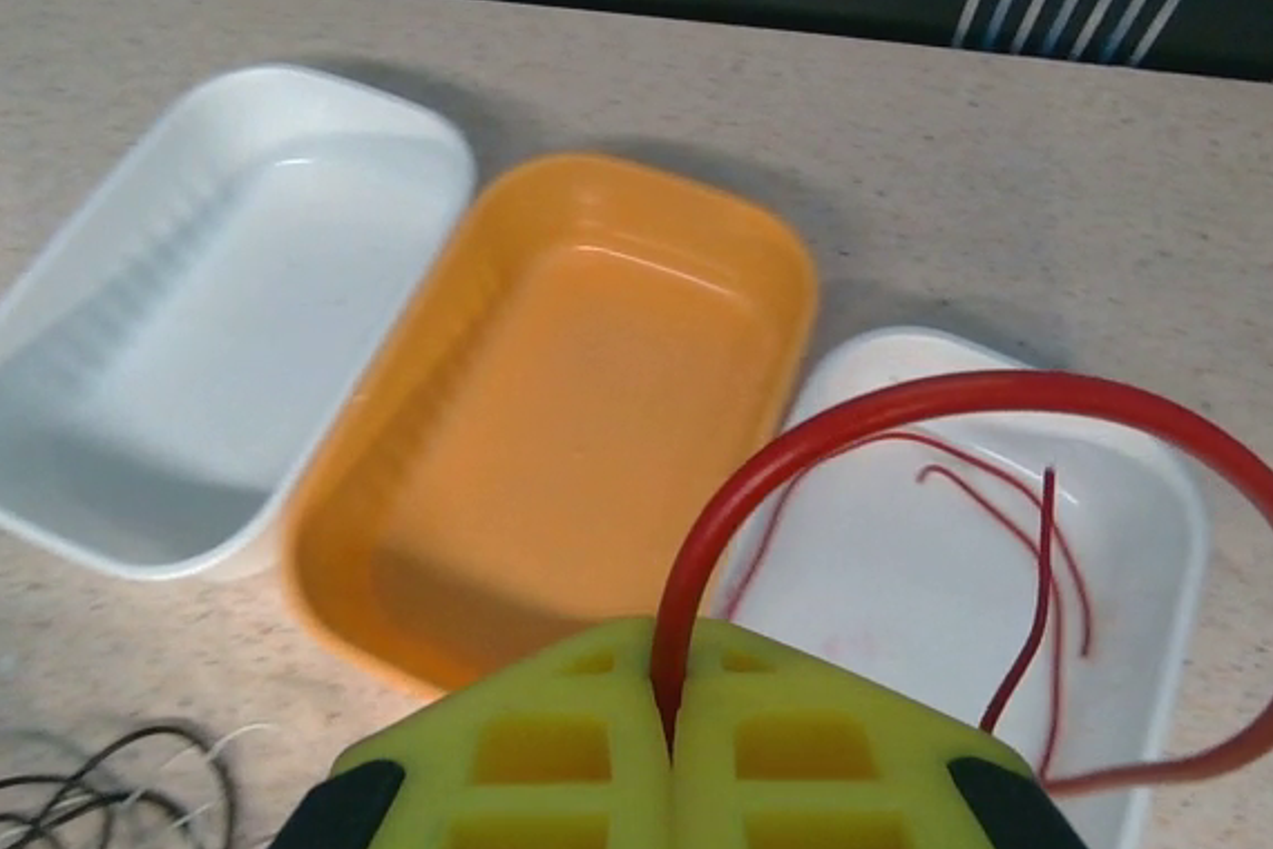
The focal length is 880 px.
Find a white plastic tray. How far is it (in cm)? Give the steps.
Pixel: (137, 401)
Opposite edges: (58, 553), (322, 73)
Size in the image = √((322 - 58)² + (553 - 73)²) = 548 px
Actual size ≈ 25.1 cm
Depth = focal length · actual size / size in the image = 880 · 25.1 / 548 = 40.3 cm
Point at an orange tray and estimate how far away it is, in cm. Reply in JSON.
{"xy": [590, 360], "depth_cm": 43.3}
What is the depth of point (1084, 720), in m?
0.343
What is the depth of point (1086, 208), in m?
0.484
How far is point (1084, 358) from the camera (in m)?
0.442
